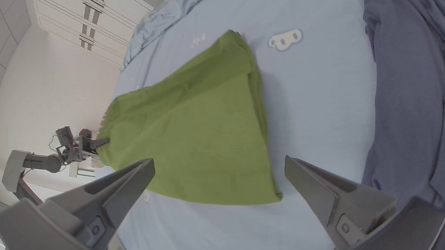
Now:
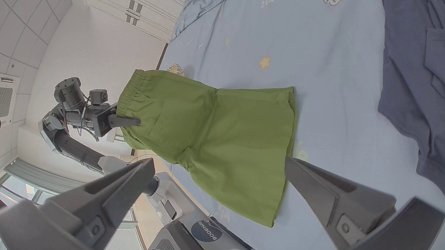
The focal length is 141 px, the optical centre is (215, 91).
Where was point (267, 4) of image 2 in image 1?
[198, 44]
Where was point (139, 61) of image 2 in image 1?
[97, 88]
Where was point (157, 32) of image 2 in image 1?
[113, 57]
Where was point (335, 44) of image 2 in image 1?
[279, 130]
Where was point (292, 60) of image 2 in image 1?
hidden
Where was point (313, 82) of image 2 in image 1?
hidden
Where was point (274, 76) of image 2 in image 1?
hidden
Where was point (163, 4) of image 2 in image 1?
[116, 29]
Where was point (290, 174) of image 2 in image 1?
on the gripper
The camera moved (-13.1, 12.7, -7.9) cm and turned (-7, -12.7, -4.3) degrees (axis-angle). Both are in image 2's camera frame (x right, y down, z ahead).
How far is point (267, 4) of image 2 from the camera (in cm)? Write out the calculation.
In image 1: (198, 44)
Lens distortion: too large to triangulate
Depth by eye ≈ 41.1 cm
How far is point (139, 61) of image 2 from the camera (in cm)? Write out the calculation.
In image 1: (97, 88)
Lens distortion: too large to triangulate
Depth by eye ≈ 301.5 cm
